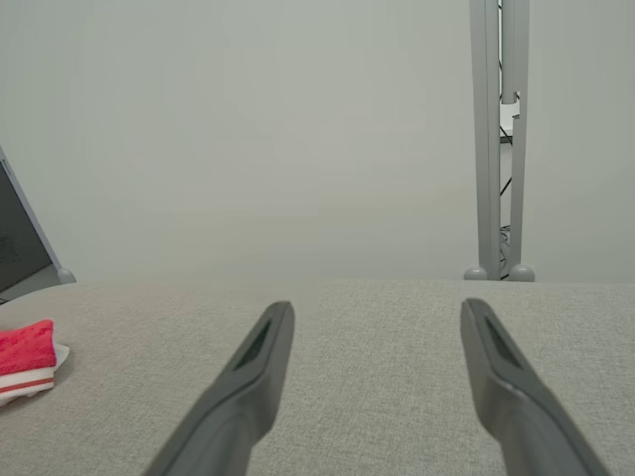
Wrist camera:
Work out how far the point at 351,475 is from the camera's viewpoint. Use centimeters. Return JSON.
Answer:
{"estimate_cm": 19.5}
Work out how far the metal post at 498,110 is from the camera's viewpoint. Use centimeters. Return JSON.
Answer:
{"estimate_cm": 56.3}
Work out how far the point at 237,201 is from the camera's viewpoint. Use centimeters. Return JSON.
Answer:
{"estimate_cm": 78.3}
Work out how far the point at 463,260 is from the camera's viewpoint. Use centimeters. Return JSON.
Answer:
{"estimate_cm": 65.6}
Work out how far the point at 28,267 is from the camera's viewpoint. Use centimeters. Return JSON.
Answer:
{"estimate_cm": 188.3}
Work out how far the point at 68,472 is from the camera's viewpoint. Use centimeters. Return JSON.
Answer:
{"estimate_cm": 24.2}
